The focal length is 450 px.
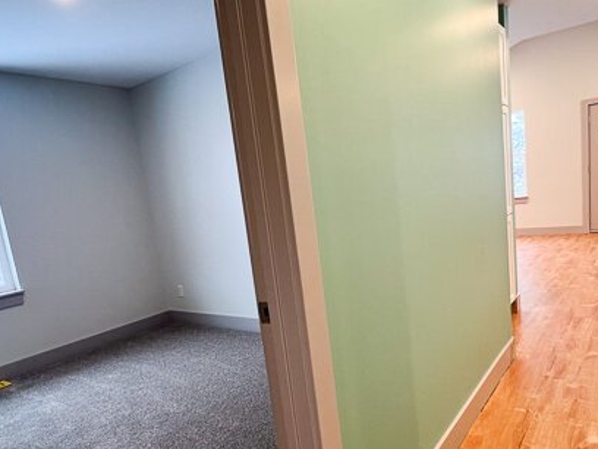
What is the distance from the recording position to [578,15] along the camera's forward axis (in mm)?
4036

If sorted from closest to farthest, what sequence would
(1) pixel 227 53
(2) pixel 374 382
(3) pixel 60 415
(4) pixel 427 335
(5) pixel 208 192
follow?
(1) pixel 227 53 → (2) pixel 374 382 → (4) pixel 427 335 → (3) pixel 60 415 → (5) pixel 208 192

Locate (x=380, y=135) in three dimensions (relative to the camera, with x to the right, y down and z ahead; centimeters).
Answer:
(26, -26, 140)

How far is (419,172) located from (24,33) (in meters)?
2.75

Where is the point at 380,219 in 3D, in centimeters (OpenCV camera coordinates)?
(25, -1, 137)

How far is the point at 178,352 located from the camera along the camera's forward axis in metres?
3.77

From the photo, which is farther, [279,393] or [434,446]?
[434,446]

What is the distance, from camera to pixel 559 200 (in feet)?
22.6

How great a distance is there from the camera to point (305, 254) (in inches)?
40.7

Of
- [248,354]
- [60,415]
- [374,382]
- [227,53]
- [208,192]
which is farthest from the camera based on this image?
[208,192]

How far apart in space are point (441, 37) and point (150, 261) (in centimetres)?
370

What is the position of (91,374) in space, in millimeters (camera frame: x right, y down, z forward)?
(-1599, 1184, 3463)

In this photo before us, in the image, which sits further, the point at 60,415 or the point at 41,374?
the point at 41,374

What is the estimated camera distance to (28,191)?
383 centimetres

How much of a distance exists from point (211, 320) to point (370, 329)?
3.36 metres

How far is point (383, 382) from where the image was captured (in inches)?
52.6

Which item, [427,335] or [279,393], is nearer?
[279,393]

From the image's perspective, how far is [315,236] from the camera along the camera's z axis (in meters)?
1.08

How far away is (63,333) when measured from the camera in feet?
13.0

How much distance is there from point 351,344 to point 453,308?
2.65ft

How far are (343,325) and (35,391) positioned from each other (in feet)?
9.96

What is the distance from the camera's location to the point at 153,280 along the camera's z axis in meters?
4.68

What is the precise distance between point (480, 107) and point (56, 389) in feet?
11.0
